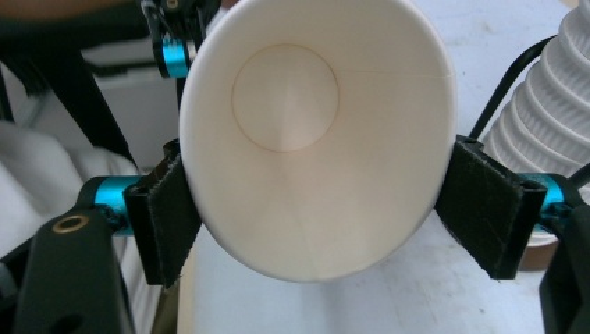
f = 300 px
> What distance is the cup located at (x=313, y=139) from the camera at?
about 14.7cm
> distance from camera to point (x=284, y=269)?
about 9.4cm
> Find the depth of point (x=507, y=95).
about 32.0cm
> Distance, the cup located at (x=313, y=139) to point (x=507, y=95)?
about 28.5cm
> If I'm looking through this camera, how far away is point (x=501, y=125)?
about 18.6cm
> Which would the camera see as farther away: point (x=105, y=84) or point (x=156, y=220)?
point (x=105, y=84)
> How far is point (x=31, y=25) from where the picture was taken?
about 33.8cm
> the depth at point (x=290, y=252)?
about 9.8cm
